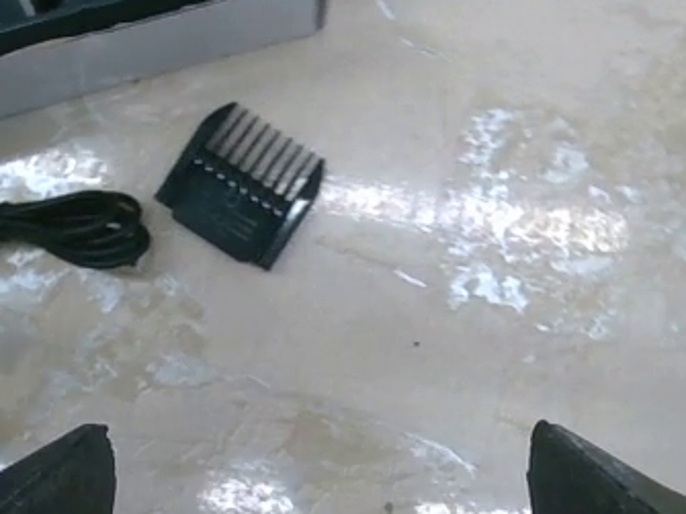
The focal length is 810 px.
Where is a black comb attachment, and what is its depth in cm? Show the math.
Position in the image: (240, 189)
Opposite edges: (184, 149), (300, 222)
Size in pixels = sqrt((300 - 184)^2 + (222 - 149)^2) = 137 px
Real size ≈ 4.9 cm
Distance from the camera = focal length * real size / size in pixels = 810 * 4.9 / 137 = 29.0 cm
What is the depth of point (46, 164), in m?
0.298
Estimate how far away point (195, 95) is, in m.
0.297
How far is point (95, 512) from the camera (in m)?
0.136
